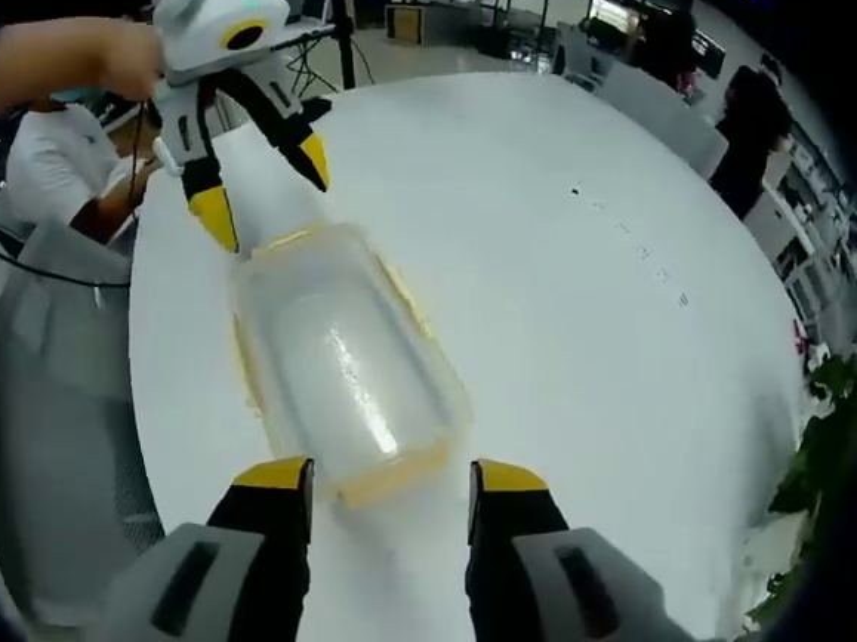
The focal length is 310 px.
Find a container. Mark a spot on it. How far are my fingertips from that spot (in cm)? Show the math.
Where the fingertips would meet: pixel (410, 435), depth ≈ 12.8 cm
Container: pixel (347, 361), depth ≈ 24.9 cm
Forward = object depth - fingertip depth = 24.9 - 12.8 = 12.1 cm
Right of the fingertips ≈ -4.2 cm
Down from the fingertips ≈ -1.2 cm
Total distance = √(forward² + right² + down²) = √(12.1² + (-4.2)² + (-1.2)²) = 12.9 cm
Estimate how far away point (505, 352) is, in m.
0.244
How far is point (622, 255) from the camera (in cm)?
29.2
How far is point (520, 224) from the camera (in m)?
0.318
